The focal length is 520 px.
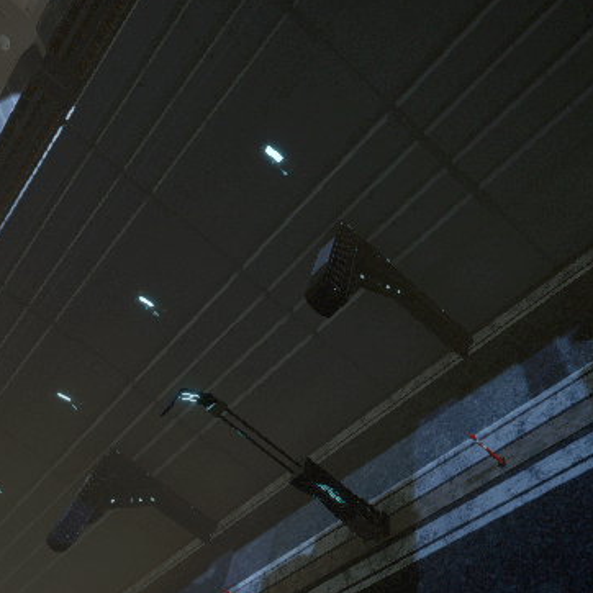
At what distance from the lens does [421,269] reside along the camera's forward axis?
13707 millimetres

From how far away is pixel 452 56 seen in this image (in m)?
11.2

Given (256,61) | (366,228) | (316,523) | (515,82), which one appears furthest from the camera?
(316,523)

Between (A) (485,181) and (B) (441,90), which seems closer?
(B) (441,90)

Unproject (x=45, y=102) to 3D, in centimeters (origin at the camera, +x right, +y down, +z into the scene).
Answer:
(-681, -530, 1411)

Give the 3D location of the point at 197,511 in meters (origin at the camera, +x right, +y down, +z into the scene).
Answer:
(-3.62, 7.86, 19.78)

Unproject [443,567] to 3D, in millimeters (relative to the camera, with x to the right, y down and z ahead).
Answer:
(2725, 4989, 9926)

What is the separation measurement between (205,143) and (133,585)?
63.9 feet

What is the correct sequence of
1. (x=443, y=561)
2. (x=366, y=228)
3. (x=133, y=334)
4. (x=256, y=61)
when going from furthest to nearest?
(x=133, y=334) > (x=366, y=228) > (x=256, y=61) > (x=443, y=561)

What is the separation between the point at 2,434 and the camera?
66.6 ft

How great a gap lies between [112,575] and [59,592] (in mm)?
3427

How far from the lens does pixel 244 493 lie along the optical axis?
63.7 ft

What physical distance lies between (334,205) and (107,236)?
663 cm

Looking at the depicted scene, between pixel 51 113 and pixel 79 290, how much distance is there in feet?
16.9

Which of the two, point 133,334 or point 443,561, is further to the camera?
point 133,334

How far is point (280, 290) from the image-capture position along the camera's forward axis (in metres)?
14.8

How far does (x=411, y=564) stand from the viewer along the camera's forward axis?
34.9 feet

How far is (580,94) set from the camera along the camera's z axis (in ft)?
36.7

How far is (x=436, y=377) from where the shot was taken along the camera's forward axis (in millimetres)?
14530

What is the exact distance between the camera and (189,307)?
52.2 ft

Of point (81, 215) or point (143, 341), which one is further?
point (143, 341)

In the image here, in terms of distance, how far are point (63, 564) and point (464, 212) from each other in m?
22.2

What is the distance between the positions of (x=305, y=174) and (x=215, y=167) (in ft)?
7.86
